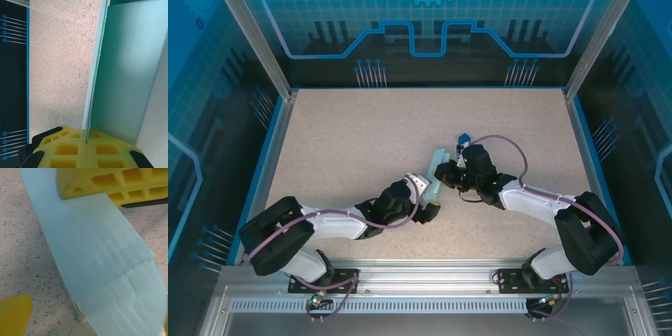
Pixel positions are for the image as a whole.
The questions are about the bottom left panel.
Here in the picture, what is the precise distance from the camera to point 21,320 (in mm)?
85

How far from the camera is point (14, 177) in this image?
0.28 m

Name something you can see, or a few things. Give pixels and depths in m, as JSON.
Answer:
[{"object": "paper box", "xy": [96, 255], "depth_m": 0.063}, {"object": "speckled worktop", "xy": [8, 255], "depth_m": 0.187}]

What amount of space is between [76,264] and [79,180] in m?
0.04

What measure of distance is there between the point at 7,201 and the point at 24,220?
59mm

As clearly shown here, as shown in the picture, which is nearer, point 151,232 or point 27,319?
point 27,319

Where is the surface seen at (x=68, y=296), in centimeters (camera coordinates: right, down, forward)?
(-1.8, 5.2, 16.0)

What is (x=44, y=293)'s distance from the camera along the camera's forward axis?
162mm

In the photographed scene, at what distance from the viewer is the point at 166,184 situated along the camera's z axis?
58mm

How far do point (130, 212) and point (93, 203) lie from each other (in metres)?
0.19

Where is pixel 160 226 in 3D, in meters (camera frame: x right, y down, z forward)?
(0.129, -0.044, 0.219)

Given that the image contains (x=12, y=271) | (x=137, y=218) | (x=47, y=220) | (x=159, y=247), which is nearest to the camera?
(x=47, y=220)

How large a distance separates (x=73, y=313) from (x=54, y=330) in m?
0.03

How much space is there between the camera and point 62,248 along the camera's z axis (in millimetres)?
68

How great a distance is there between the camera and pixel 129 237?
6.1 cm

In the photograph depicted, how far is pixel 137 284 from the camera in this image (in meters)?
0.06

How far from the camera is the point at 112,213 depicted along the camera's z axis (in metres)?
0.07

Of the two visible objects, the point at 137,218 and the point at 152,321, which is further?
the point at 137,218
